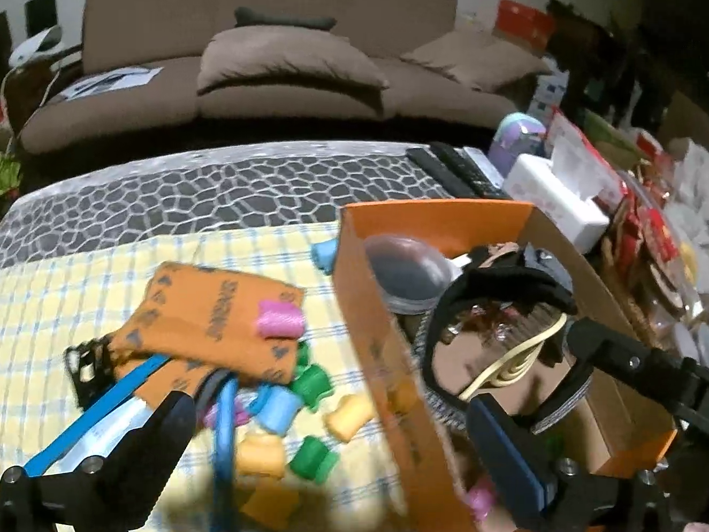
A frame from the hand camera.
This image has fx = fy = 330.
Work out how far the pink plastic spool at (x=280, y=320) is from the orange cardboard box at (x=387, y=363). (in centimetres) About 7.8 centimetres
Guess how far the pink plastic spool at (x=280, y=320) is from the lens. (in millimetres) About 227 millimetres
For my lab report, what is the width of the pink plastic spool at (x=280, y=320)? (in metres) About 0.034 metres
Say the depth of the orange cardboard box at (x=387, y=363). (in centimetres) About 21.4 centimetres
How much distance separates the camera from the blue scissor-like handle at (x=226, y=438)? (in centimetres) About 20.5 centimetres
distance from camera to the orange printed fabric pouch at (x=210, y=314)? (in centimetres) About 22.4 centimetres
